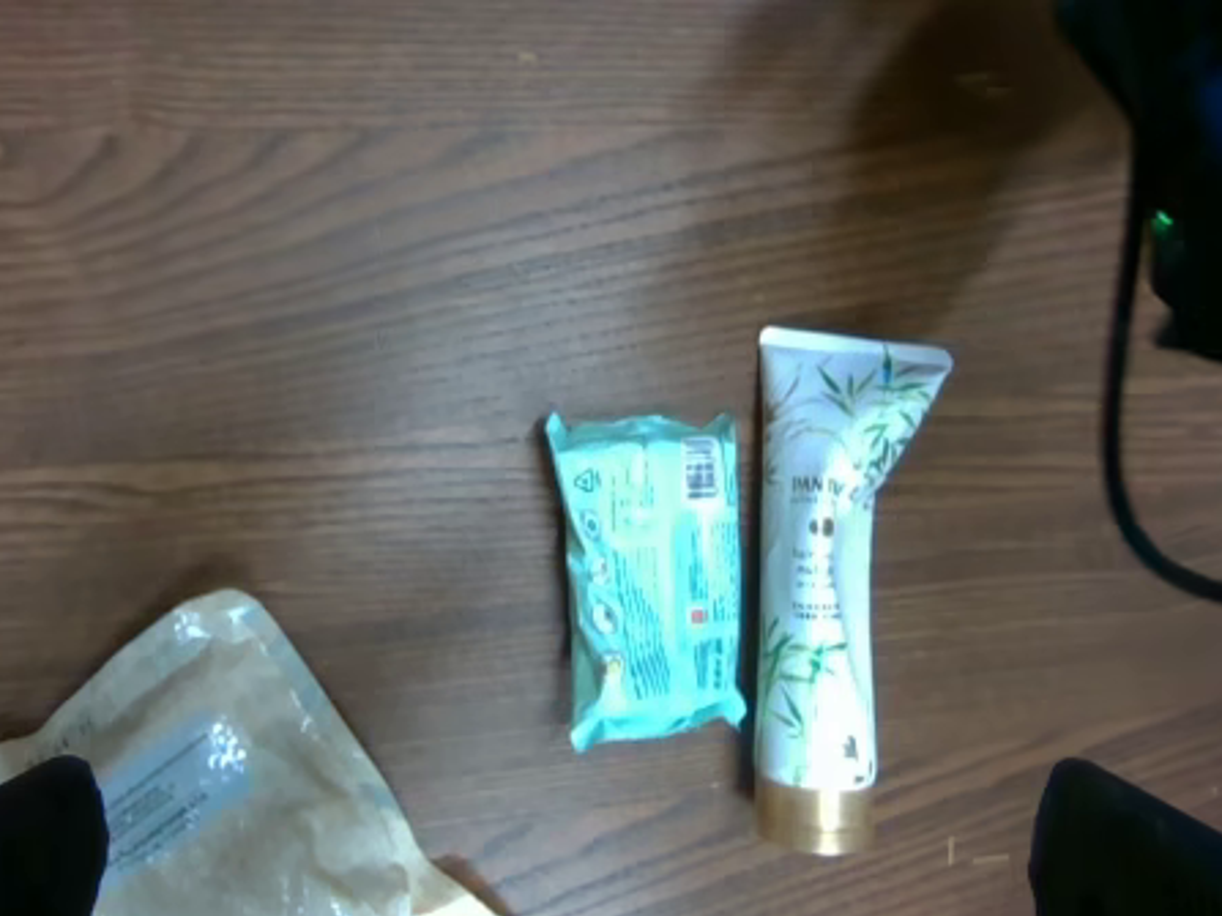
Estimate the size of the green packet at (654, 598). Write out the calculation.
Real size ≈ 12.4 cm
Edge pixels: (639, 420), (666, 733)
Apparent size = √((666 - 639)² + (733 - 420)²) = 314 px
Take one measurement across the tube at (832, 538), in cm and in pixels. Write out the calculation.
Real size ≈ 20.8 cm
Edge pixels: (795, 848), (857, 341)
Apparent size = √((857 - 795)² + (848 - 341)²) = 511 px
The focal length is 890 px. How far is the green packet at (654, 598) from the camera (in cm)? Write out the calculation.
Depth = focal length · real size / apparent size = 890 · 12.4 / 314 = 35.1 cm
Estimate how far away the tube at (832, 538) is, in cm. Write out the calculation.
Depth = focal length · real size / apparent size = 890 · 20.8 / 511 = 36.2 cm
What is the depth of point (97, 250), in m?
0.327
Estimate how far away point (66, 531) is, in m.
0.328
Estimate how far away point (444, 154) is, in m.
0.352
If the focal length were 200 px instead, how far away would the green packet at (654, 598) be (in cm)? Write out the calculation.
Depth = focal length · real size / apparent size = 200 · 12.4 / 314 = 7.9 cm
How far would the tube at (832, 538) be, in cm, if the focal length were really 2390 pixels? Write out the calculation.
Depth = focal length · real size / apparent size = 2390 · 20.8 / 511 = 97.3 cm
